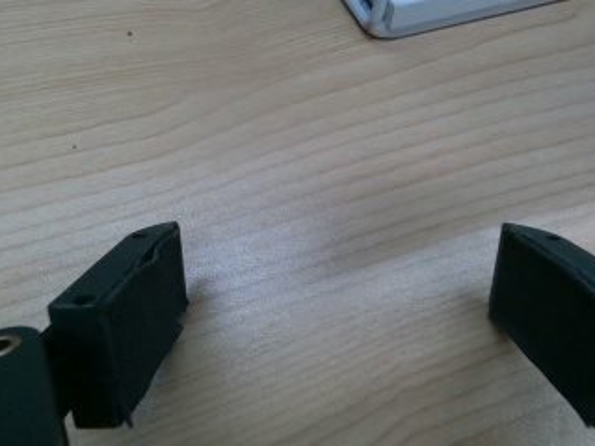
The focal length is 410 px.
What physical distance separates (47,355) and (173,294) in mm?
26

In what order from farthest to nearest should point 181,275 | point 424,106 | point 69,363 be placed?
point 424,106
point 181,275
point 69,363

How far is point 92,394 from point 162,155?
7.9cm

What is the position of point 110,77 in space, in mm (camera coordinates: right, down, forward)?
(-66, -52, 142)

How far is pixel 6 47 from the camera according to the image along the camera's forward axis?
0.149 meters

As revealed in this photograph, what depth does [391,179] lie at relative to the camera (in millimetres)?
122

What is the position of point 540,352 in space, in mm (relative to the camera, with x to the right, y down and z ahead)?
(46, 25, 77)

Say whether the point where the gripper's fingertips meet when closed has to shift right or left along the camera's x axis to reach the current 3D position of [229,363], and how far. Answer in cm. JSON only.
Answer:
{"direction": "left", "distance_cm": 2.6}

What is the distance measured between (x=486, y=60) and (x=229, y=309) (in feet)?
0.415

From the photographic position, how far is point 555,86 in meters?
0.140

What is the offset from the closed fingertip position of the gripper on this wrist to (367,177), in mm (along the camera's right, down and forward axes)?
(11, -21, 8)

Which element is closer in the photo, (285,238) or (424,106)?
(285,238)

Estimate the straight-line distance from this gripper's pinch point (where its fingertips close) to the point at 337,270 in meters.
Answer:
0.008

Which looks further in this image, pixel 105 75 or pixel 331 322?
pixel 105 75

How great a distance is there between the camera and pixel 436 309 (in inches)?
4.04

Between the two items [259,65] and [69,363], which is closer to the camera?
[69,363]

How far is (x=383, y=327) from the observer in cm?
10.0

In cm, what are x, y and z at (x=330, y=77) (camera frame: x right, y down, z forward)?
(1.1, -5.1, 14.2)

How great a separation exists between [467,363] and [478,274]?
0.024 meters

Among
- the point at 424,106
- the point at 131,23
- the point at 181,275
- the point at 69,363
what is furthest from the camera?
the point at 131,23

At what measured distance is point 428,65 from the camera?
0.475 ft

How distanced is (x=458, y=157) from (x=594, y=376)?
0.076 m

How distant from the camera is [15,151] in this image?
12.6 cm

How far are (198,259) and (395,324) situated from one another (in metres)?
0.054

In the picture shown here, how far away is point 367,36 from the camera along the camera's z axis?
0.500 feet

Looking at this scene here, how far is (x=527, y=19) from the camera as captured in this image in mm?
158

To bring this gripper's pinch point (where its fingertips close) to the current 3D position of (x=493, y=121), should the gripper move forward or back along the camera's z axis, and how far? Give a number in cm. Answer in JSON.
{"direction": "forward", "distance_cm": 1.9}
